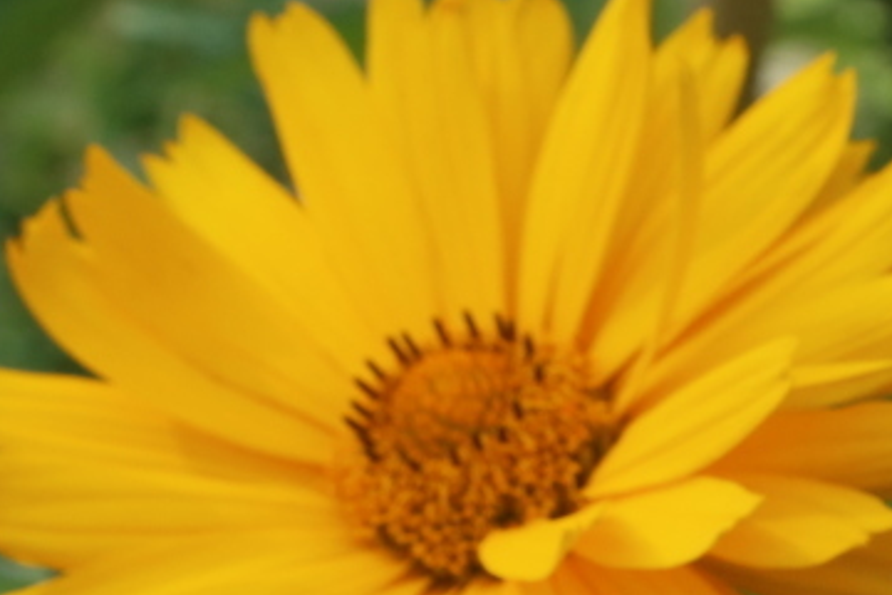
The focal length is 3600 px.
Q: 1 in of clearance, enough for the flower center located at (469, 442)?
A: Yes.
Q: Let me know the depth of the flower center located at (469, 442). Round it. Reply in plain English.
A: In this image, the depth of the flower center located at (469, 442) is roughly 23 cm.
